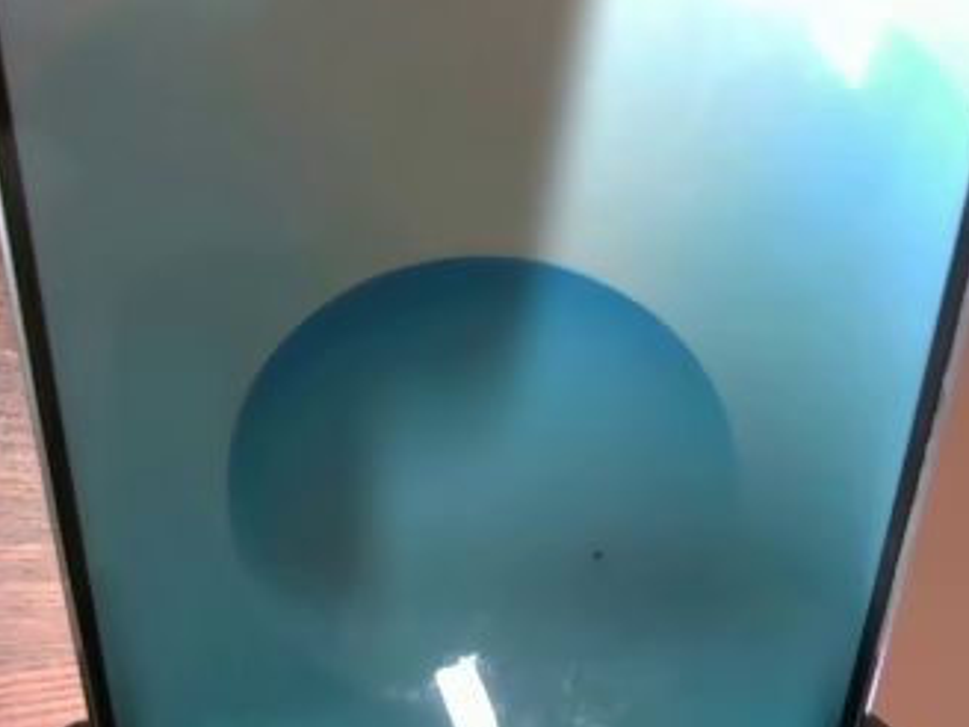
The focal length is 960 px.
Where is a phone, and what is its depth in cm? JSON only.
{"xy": [497, 190], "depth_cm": 7.1}
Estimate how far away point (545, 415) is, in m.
0.077
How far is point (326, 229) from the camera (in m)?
0.071
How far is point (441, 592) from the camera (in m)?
0.083
